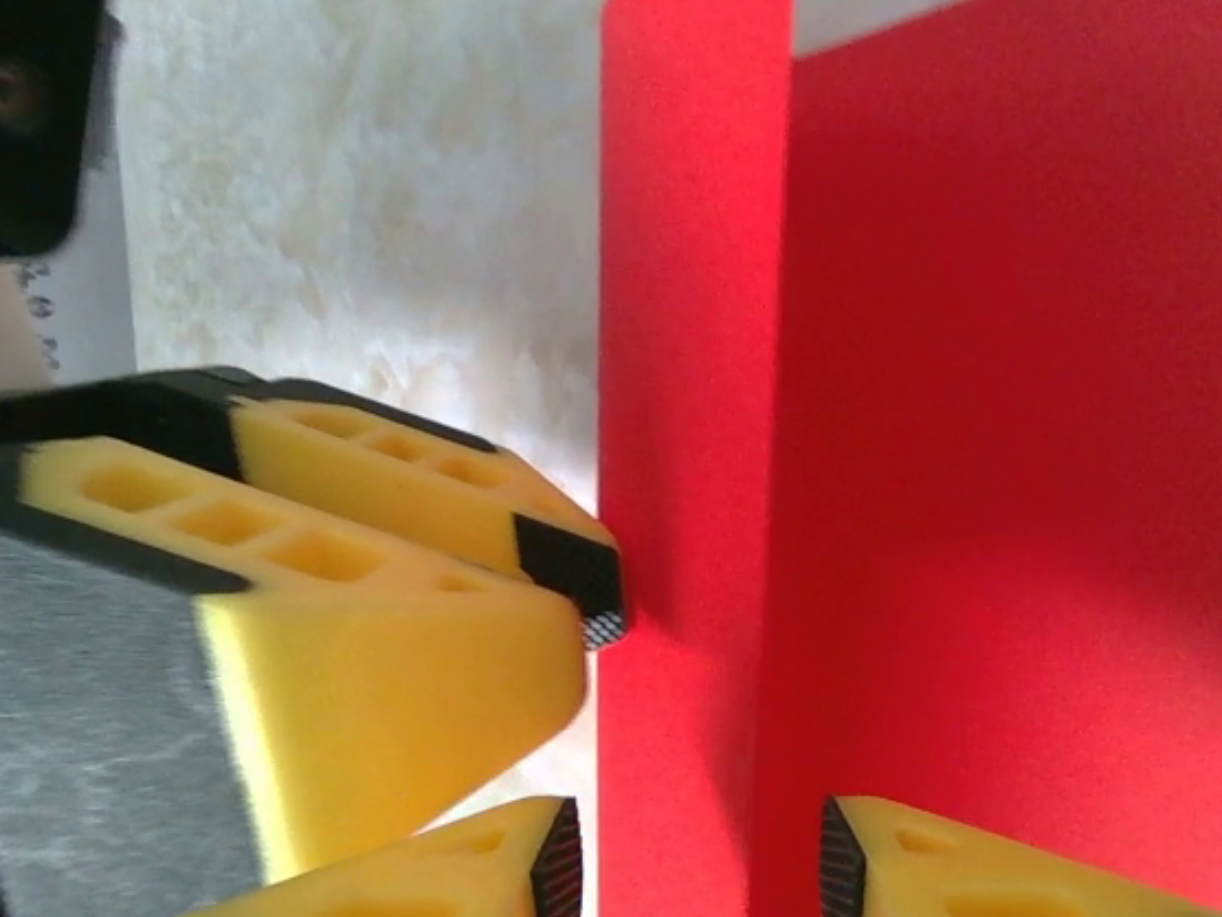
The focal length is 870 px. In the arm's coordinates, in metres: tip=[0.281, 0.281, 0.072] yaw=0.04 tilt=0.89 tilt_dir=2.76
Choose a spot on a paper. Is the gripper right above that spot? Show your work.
Paper: at (1049, 460)
Going straight down, the gripper lands at: (989, 705)
Offset right in the image ≈ 0.009 m
Offset up in the image ≈ 0.039 m
Image right, in the arm's axes = (cos(yaw), sin(yaw)) = (cos(0.04), sin(0.04)) = (0.999, 0.040)
Image up, in the arm's axes = (-sin(yaw), cos(yaw)) = (-0.040, 0.999)
Move = offset right * image right + offset up * image up = 0.009 * (0.999, 0.040) + 0.039 * (-0.040, 0.999) = (0.007, 0.039) m
Target = tip + move = (0.281, 0.281) + (0.007, 0.039) = (0.288, 0.320) m
Distance to move = sqrt(0.007^2 + 0.039^2) = 0.040 m
Lined up (within 0.02 m)? 0.040 >= 0.02, so no
